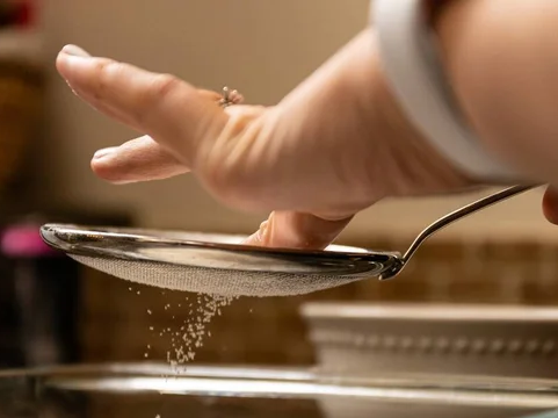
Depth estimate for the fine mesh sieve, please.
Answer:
60.9 centimetres
